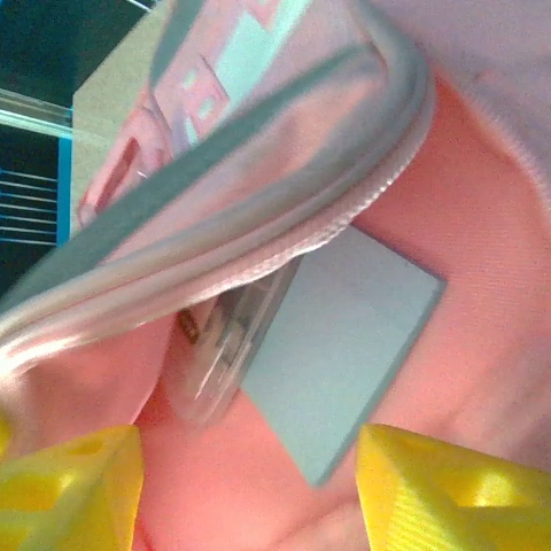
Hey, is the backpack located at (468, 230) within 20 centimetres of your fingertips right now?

yes

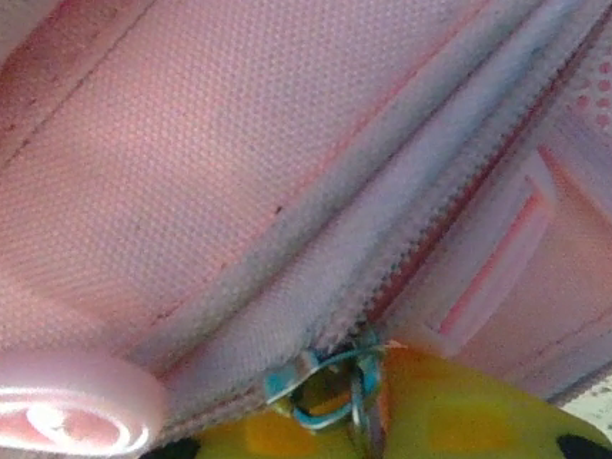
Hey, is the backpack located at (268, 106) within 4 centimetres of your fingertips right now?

no

